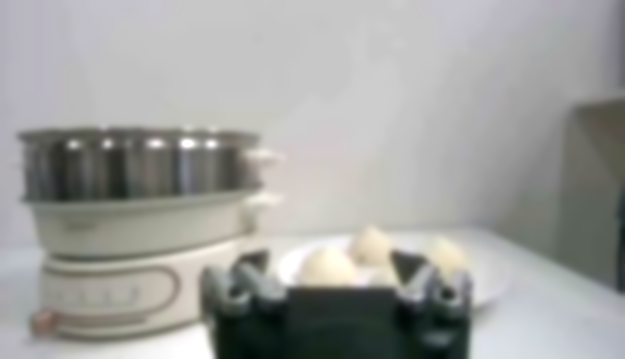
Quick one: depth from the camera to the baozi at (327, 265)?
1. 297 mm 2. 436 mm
2.
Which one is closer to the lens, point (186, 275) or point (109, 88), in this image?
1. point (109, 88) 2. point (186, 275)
2.
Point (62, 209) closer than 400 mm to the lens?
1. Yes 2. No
1.
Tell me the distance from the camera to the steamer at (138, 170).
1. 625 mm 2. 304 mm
2.
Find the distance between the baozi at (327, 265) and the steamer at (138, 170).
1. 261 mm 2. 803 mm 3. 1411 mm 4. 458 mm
1.
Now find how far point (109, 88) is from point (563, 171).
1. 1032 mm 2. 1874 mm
1.
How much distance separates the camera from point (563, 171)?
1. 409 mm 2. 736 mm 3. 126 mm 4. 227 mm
2.
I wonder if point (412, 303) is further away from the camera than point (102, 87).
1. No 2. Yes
1.
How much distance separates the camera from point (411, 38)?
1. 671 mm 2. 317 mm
1.
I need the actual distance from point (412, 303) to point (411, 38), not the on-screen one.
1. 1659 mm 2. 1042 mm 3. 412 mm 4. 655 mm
4.
